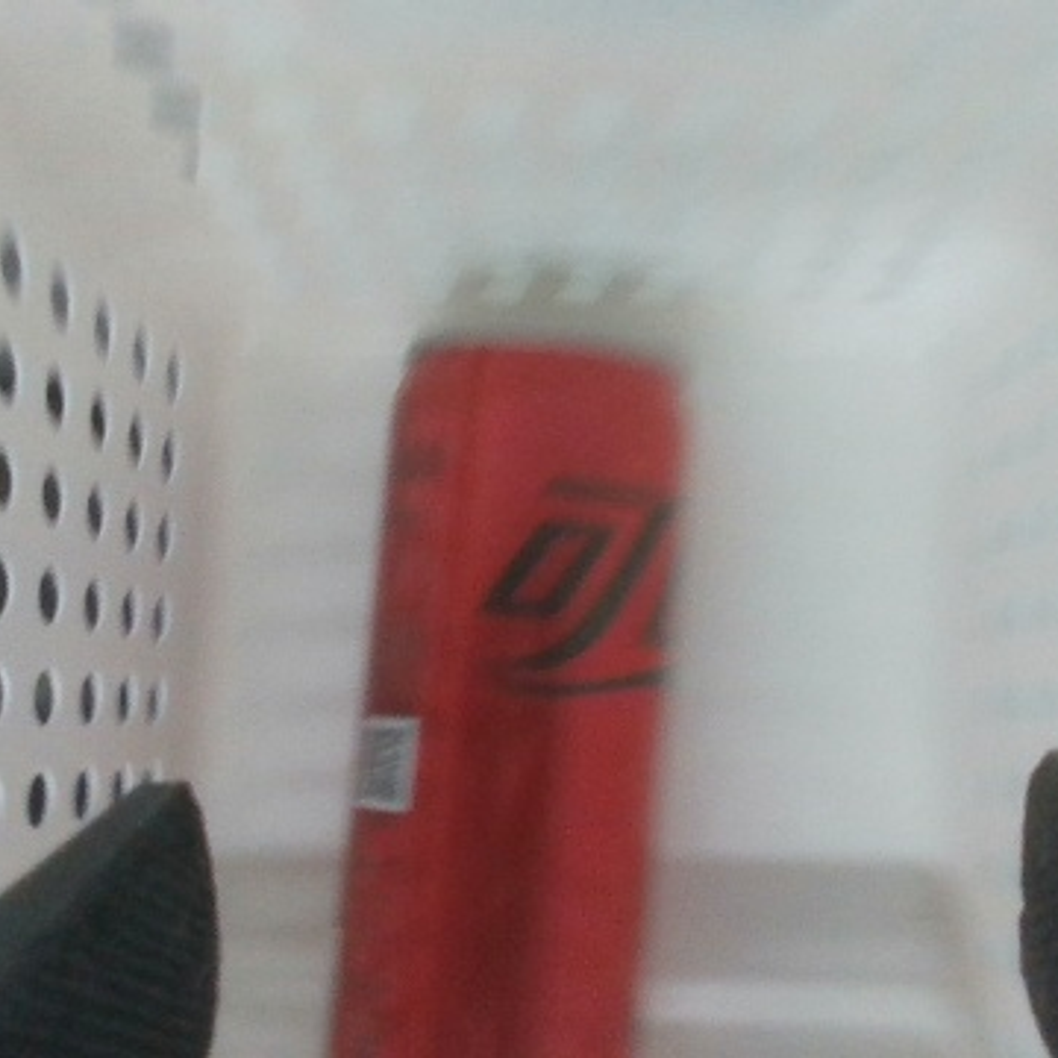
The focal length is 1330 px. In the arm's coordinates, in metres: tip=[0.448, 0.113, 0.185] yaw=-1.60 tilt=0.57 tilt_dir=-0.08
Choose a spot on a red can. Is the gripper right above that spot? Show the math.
Red can: pixel (524, 721)
Going straight down, the gripper lands at: (596, 839)
Error right in the image ≈ -0.012 m
Error up in the image ≈ 0.021 m
Image right, in the arm's axes = (cos(yaw), sin(yaw)) = (cos(-1.60), sin(-1.60)) = (-0.029, -1.000)
Image up, in the arm's axes = (-sin(yaw), cos(yaw)) = (1.000, -0.029)
Move = error right * image right + error up * image up = -0.012 * (-0.029, -1.000) + 0.021 * (1.000, -0.029) = (0.021, 0.011) m
New position = tip + move = (0.448, 0.113) + (0.021, 0.011) = (0.469, 0.124) m
Length of the move = sqrt(0.021^2 + 0.011^2) = 0.024 m
Lined up (within 0.02 m)? 0.024 >= 0.02, so no
